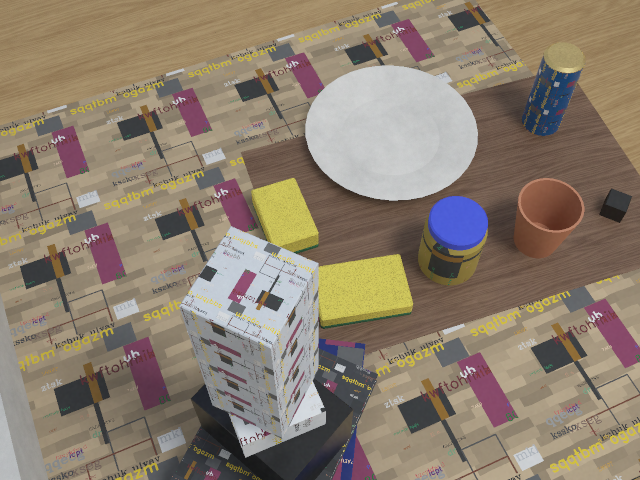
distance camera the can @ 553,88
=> about 101.2 cm
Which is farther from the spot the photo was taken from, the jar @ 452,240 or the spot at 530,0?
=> the spot at 530,0
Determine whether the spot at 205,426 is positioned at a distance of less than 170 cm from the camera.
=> yes
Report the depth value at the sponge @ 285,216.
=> about 98.6 cm
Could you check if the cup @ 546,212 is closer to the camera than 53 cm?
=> no
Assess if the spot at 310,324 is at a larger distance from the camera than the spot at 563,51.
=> no
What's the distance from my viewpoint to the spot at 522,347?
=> about 93.2 cm
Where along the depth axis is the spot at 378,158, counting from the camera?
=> about 107.1 cm
